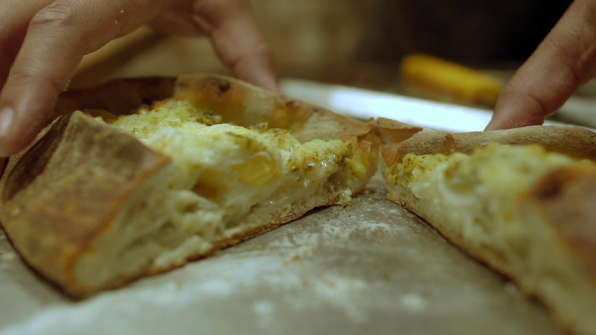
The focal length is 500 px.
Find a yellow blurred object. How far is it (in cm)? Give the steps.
Pixel: (449, 80)
Opposite edges: (400, 67), (498, 94)
Apparent size = √((498 - 400)² + (94 - 67)²) = 102 px
Real size ≈ 10.0 cm
Distance from the camera = focal length · real size / apparent size = 500 · 10.0 / 102 = 49.0 cm
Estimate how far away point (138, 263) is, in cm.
22.1
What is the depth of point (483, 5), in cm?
53.9
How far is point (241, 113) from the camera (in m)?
0.30
